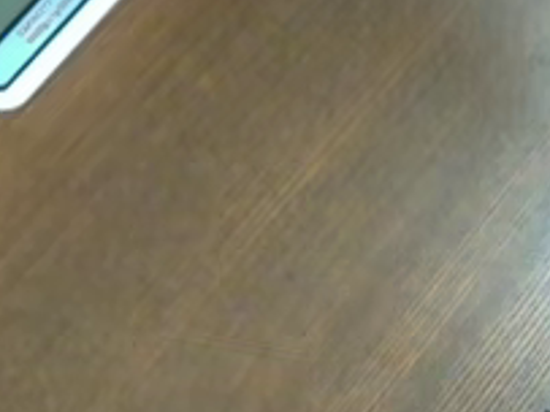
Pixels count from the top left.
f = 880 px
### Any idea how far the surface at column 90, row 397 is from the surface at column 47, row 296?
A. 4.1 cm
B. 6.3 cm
A

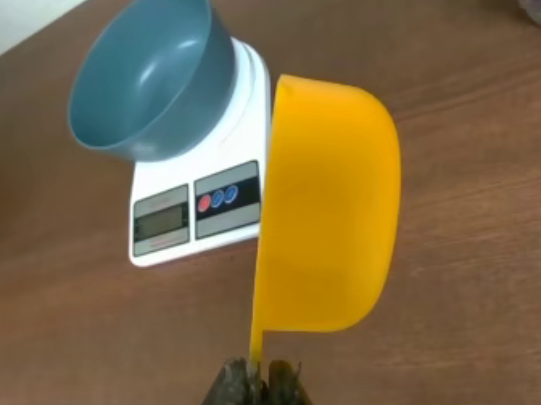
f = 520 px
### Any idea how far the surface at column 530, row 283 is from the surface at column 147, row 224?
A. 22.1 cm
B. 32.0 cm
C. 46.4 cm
B

